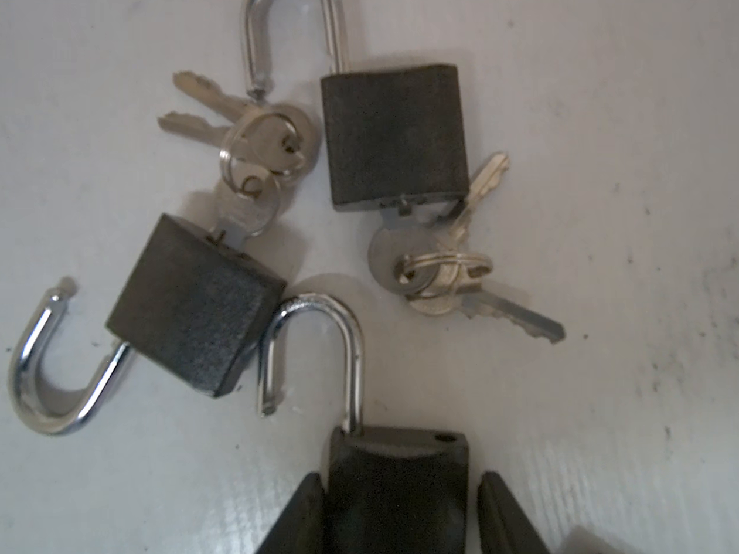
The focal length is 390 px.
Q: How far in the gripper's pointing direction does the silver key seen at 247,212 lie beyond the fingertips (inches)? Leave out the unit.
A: 1.3
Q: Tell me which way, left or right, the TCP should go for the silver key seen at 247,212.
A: left
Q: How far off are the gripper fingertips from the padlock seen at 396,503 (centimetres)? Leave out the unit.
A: 0.7
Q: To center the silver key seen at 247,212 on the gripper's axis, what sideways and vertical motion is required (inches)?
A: left by 1.5, up by 2.2
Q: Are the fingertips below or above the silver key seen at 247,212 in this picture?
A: below
